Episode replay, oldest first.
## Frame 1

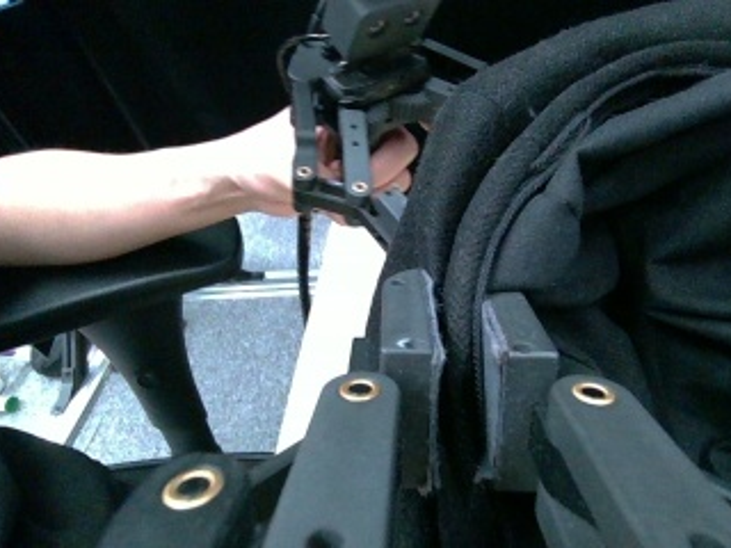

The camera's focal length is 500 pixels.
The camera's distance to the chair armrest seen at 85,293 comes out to 40.2 centimetres.
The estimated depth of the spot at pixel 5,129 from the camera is 107.5 centimetres.
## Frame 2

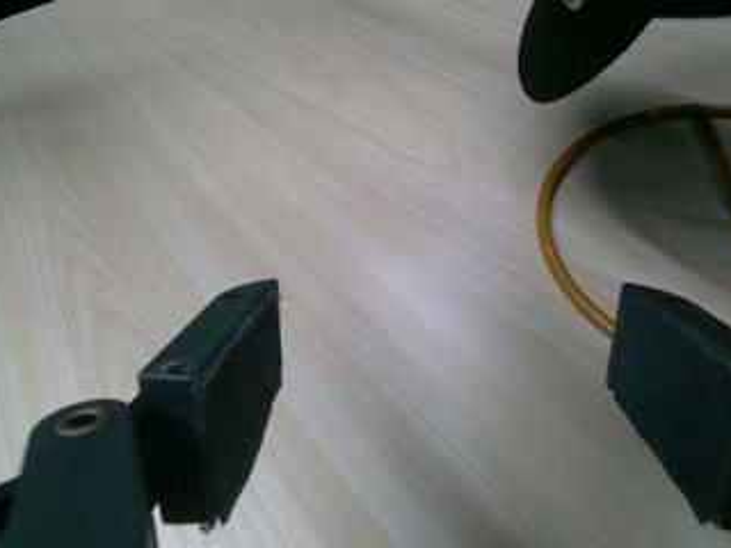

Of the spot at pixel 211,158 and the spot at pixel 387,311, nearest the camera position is the spot at pixel 387,311.
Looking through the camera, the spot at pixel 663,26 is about 29.2 centimetres away.
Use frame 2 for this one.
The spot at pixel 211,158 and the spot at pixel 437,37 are 17.1 centimetres apart.
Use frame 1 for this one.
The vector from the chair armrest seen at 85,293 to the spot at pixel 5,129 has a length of 91.3 centimetres.
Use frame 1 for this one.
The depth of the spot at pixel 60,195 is 38.8 centimetres.
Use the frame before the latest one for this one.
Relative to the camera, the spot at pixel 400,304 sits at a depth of 8.1 centimetres.
